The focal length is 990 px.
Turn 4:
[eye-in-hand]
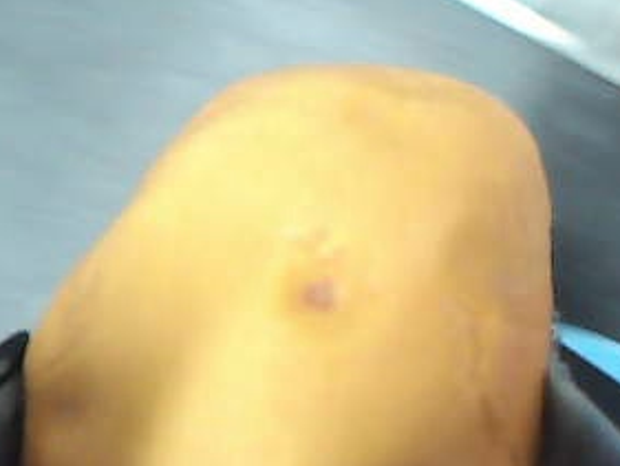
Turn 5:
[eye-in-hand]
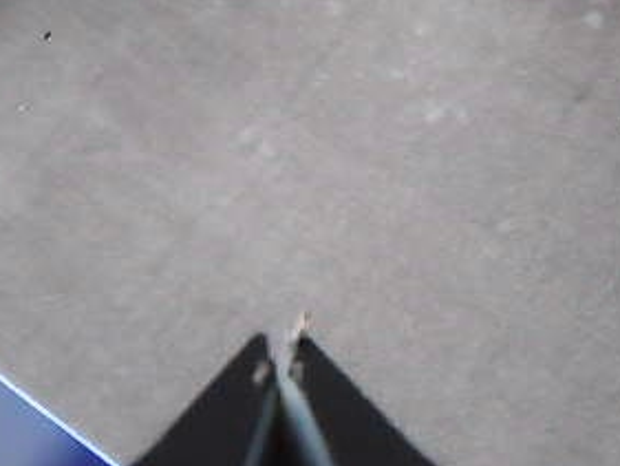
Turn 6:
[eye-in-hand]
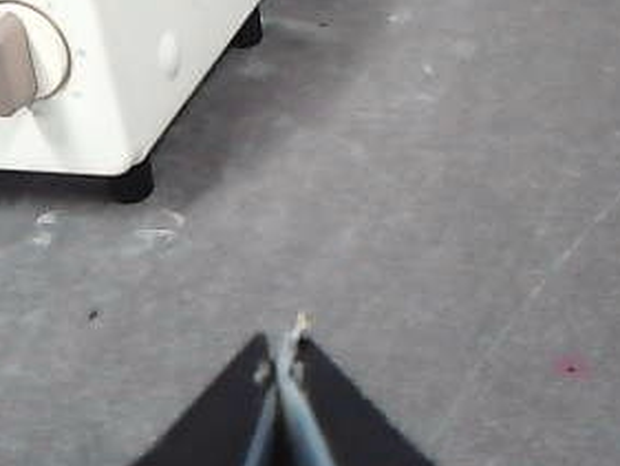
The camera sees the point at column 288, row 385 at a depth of 4 in.
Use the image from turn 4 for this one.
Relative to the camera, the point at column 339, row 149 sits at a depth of 4 in.
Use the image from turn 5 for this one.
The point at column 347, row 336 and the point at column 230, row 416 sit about 13 in from each other.
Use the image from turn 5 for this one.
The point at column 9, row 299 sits 19 in from the camera.
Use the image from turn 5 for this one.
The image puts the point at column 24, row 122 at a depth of 20 in.
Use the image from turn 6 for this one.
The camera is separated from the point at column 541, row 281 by 13 in.
